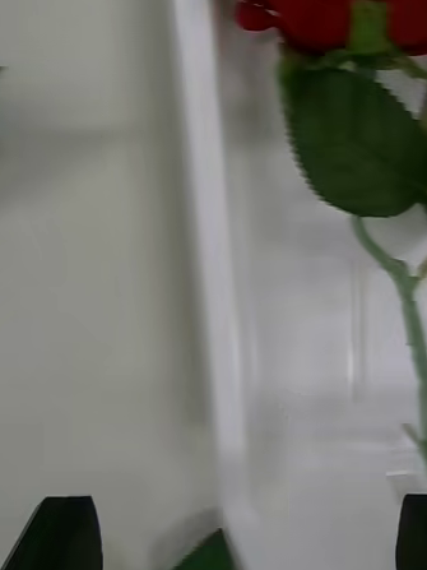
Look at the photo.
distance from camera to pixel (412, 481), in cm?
26.3cm
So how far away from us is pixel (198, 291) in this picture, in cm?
24.8cm
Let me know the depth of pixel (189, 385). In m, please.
0.263m
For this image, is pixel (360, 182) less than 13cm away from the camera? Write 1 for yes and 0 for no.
0
